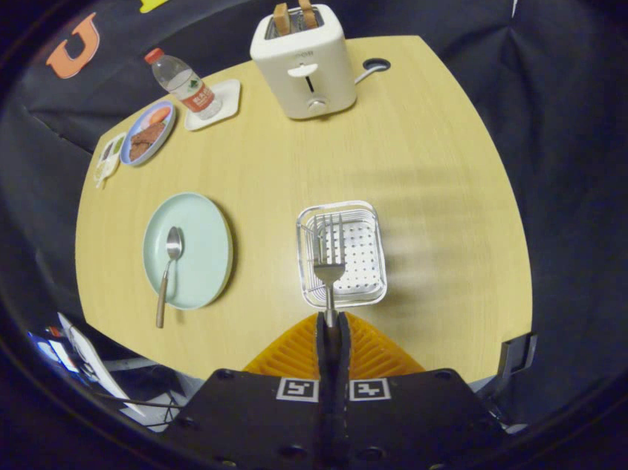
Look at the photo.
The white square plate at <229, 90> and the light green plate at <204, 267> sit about 42.5 centimeters from each other.
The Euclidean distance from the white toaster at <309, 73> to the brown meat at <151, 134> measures 43.4 centimeters.
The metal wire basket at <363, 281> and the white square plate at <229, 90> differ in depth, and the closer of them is the metal wire basket.
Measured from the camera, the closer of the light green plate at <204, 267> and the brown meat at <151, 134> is the light green plate.
